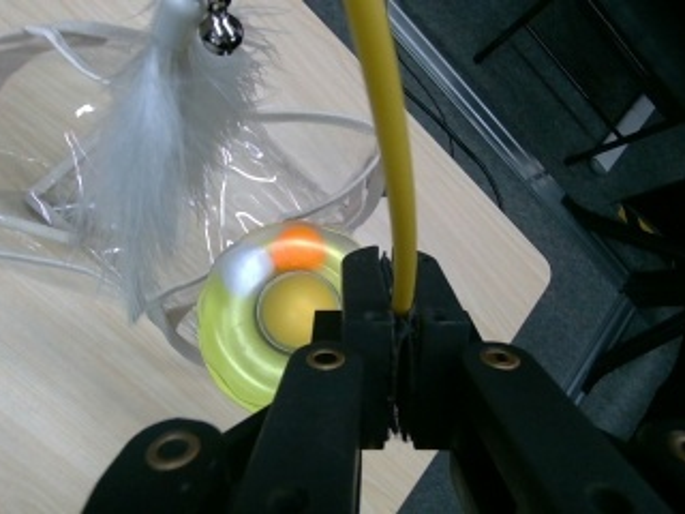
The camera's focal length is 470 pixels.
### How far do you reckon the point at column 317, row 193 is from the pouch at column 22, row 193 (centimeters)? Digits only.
27.4

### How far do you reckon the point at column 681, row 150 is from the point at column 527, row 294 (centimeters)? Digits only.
154.7

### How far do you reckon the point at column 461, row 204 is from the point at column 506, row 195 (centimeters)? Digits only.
91.5

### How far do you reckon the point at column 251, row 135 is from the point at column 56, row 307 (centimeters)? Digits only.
24.5

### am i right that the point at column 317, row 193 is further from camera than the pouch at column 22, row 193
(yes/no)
yes

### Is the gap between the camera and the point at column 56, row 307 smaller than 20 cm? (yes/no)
no

